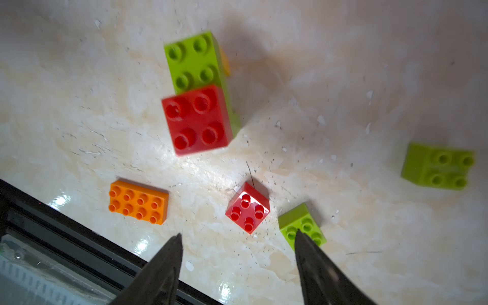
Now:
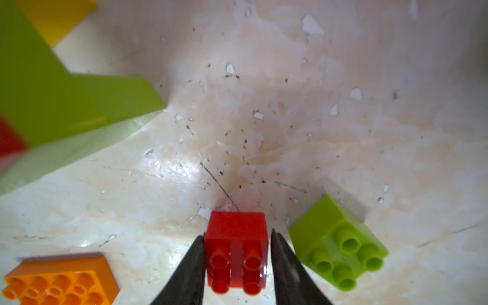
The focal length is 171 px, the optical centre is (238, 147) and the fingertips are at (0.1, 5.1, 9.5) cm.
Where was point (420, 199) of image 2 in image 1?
[353, 225]
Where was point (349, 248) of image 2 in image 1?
[306, 230]
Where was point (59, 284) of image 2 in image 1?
[142, 198]
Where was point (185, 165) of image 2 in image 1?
[237, 160]
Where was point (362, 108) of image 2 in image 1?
[334, 164]
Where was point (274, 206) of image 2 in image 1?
[276, 200]
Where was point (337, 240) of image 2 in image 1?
[301, 224]
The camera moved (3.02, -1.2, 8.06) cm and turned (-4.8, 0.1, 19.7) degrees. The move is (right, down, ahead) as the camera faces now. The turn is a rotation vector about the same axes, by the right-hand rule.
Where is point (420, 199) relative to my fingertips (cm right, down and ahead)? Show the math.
Match in image 1: (353, 225)
Lens distortion: small
With the camera's turn undone = (353, 225) rotated by (4.8, -0.1, -19.7) degrees = (367, 167)
Parallax in x = 367 − 420 = -53 px
Pixels from centre = 367 − 238 = 129 px
Depth = (focal length × move right − pixels from centre × move ahead) / parallax = (171 × 3.02 − 129 × 8.06) / (-53) = (516.42 − 1039.74) / (-53) = -523.32 / (-53) = 9.9 cm
Right of the camera = (x − centre x) × depth / focal length = (420 − 238) × 9.9 / 171 = 10.5 cm
Down from the camera = (y − centre y) × depth / focal length = (199 − 147) × 9.9 / 171 = 3.0 cm
From the fingertips = (right, down, depth) − fingertips = (10.5, 3.0, 9.9) − (0.1, 5.1, 9.5) = (10.4, -2.1, 0.4) cm
Between the fingers? no
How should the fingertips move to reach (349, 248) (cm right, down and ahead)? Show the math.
Match in image 1: (306, 230)
Lens distortion: small
With the camera's turn undone = (306, 230) rotated by (4.8, -0.1, -19.7) degrees = (325, 187)
Parallax in y = 187 − 248 = -61 px
Pixels from centre = 187 − 147 = 40 px
Depth = (focal length × move down − pixels from centre × move ahead) / parallax = (171 × (-1.2) − 40 × 8.06) / (-61) = (-205.2 − 322.4) / (-61) = -527.6 / (-61) = 8.6 cm
Right of the camera ≈ 5.6 cm
Down from the camera ≈ 4.8 cm
From the fingertips = (right, down, depth) − fingertips = (5.6, 4.8, 8.6) − (0.1, 5.1, 9.5) = (5.5, -0.3, -0.9) cm
Between the fingers? no
